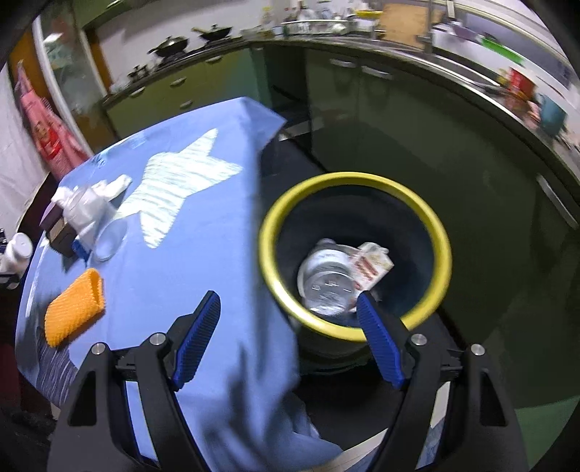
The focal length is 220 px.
range to the wrapper at <369, 267> ... 32.9cm
camera distance difference the yellow-rimmed bin at <444, 250> vs the surface at <108, 314> ... 4.5cm
estimated depth of the surface at <324, 210> ... 33.9cm
distance the surface at <410, 305> to the surface at <233, 96> ... 192.1cm
